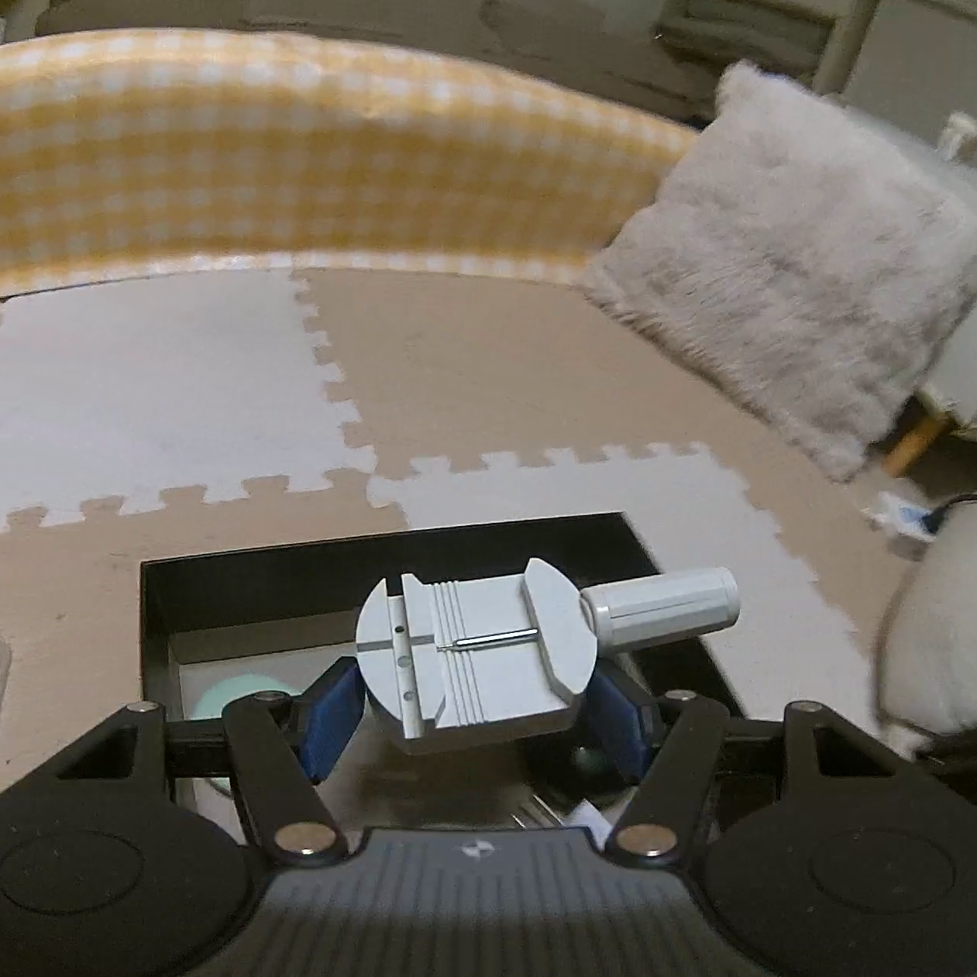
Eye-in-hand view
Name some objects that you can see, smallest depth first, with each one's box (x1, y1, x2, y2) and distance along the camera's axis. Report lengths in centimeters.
light green round lid: [188, 674, 300, 797]; 19.8 cm
black box: [140, 514, 739, 827]; 21.7 cm

